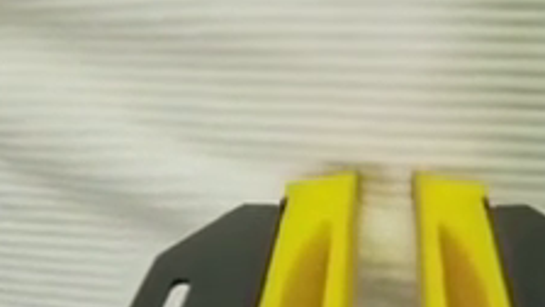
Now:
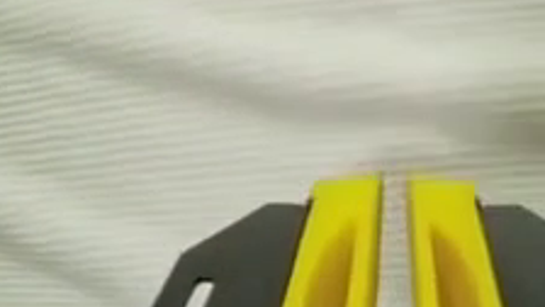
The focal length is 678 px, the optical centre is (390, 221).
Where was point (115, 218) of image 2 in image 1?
out of view
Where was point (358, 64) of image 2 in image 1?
hidden
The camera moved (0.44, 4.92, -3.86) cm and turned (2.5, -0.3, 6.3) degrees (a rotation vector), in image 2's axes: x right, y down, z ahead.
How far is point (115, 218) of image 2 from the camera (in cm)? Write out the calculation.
In image 1: out of view, so can't triangulate
Depth: about 19.7 cm
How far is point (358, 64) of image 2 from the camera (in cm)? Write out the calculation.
In image 1: hidden, so can't triangulate
Depth: about 17.4 cm
